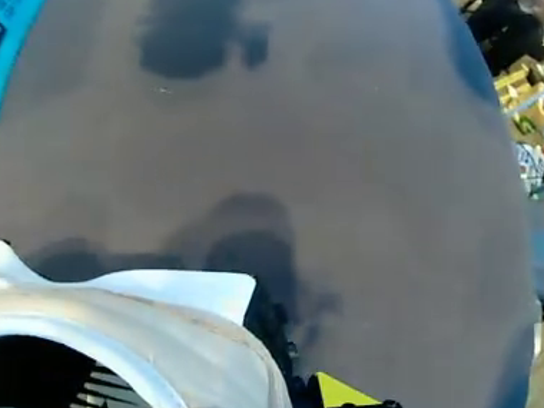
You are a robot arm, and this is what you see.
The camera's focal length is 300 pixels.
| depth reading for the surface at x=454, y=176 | 269 millimetres. |
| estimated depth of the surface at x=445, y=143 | 277 millimetres. |
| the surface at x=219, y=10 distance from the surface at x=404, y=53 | 213 millimetres. |
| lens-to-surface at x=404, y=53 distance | 298 millimetres. |
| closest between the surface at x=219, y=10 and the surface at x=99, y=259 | The surface at x=99, y=259. |
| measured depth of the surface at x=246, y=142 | 258 millimetres. |
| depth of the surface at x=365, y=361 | 226 millimetres. |
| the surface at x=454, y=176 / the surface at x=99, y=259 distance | 345 millimetres. |
